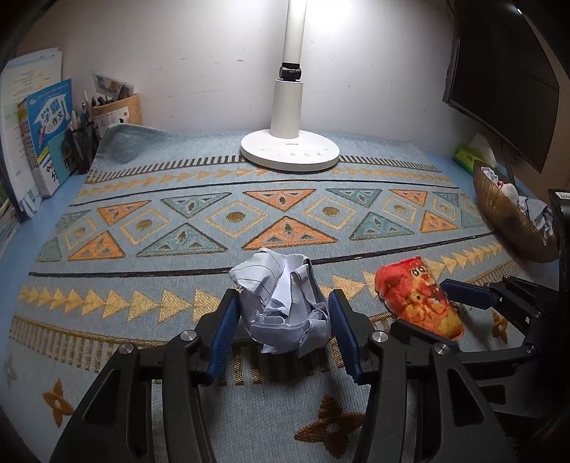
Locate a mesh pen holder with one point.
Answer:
(84, 145)

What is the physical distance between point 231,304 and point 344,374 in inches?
3.26

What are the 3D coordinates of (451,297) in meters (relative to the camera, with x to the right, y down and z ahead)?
(0.147, 0.051, 0.144)

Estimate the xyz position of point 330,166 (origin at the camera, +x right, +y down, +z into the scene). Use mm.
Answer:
(68, -101, 295)

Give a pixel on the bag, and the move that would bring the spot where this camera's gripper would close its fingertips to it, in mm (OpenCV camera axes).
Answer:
(416,299), offset (95, 9, 0)

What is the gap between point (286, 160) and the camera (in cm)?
27.6

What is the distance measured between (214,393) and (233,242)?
0.401 ft

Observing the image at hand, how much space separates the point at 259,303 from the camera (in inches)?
4.17

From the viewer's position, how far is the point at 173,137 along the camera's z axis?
340mm

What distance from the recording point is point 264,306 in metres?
0.105

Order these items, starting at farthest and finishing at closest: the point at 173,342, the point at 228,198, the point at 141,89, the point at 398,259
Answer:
1. the point at 141,89
2. the point at 228,198
3. the point at 398,259
4. the point at 173,342

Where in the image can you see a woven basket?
(505, 217)

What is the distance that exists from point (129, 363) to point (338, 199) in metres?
0.243

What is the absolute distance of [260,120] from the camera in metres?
0.373

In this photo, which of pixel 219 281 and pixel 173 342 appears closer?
pixel 173 342

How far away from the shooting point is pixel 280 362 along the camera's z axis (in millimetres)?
117

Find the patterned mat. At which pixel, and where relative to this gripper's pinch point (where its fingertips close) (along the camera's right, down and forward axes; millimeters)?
(213, 213), offset (-69, -59, 81)

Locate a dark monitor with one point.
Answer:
[499,89]

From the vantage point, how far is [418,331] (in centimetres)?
10.3

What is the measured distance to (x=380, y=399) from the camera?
1.72 inches

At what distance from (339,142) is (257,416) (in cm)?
43.3

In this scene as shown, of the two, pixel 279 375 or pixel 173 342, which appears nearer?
pixel 173 342
